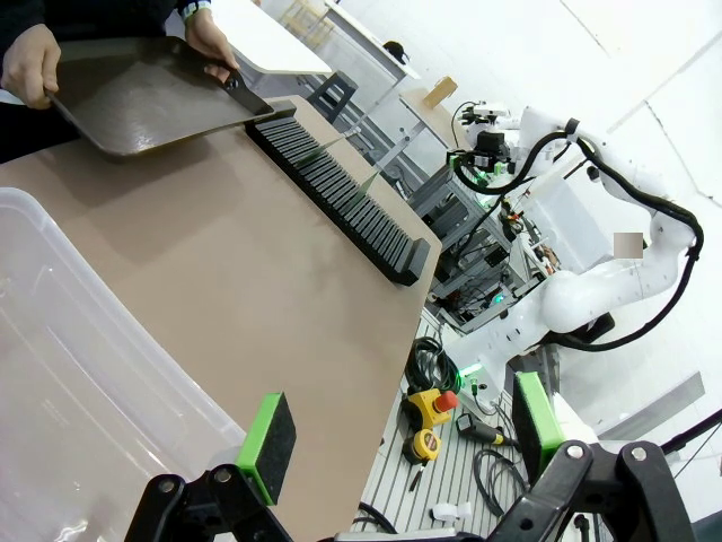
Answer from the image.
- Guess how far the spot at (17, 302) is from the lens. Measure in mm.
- ~291 millimetres.
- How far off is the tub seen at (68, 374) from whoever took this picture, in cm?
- ~29.9 centimetres.
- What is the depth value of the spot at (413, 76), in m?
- ~3.069 metres.
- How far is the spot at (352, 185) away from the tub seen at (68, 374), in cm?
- ~73.9 centimetres.
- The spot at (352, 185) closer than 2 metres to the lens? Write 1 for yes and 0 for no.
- 1
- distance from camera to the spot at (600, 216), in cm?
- ~350.1 centimetres.
